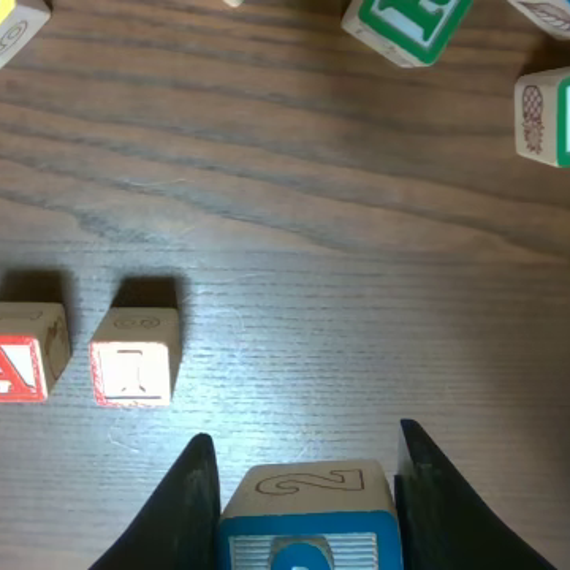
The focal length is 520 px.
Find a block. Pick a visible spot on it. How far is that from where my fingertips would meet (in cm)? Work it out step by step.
Where the fingertips would meet: at (289, 471), depth ≈ 9.5 cm
Block: at (13, 347), depth ≈ 19.1 cm
Forward = object depth − fingertip depth = 19.1 − 9.5 = 9.6 cm
Right of the fingertips ≈ -10.3 cm
Down from the fingertips ≈ -1.1 cm
Distance = √(forward² + right² + down²) = √(9.6² + (-10.3)² + (-1.1)²) = 14.1 cm
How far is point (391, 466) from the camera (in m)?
0.264
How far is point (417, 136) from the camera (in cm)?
20.2
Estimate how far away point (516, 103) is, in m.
0.199
